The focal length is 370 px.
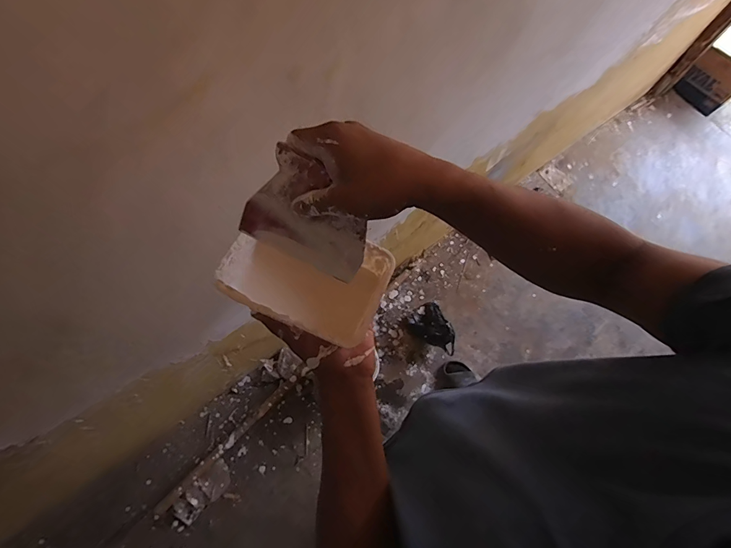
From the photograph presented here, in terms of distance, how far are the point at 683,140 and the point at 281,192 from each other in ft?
6.75

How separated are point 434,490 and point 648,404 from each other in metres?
0.18

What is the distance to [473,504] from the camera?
26.3cm

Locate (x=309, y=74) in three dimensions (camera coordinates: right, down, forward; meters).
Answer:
(-0.063, -0.225, 0.421)

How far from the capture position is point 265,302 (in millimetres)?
443

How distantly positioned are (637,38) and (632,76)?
0.74m

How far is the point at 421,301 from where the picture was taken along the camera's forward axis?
1453mm

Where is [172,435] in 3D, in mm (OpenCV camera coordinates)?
(-662, 553, 1272)

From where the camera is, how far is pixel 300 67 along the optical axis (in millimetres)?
413

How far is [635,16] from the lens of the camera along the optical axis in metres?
0.91

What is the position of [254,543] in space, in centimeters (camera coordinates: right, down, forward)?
(-35.2, 85.3, 116.7)

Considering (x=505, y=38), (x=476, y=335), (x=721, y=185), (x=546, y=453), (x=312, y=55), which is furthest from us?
(x=721, y=185)

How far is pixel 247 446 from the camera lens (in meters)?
1.28

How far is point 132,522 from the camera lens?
47.02 inches

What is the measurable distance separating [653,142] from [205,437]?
7.209 ft

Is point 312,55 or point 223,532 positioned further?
point 223,532

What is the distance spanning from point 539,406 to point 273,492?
1176mm

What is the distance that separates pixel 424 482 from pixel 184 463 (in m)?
1.22

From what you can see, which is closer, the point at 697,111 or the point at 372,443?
the point at 372,443

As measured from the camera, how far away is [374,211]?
30.6 centimetres

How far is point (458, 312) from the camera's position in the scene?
1439 millimetres

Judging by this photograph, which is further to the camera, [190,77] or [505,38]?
[505,38]

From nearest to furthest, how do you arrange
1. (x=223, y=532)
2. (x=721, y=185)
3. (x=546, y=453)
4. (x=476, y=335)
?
(x=546, y=453)
(x=223, y=532)
(x=476, y=335)
(x=721, y=185)
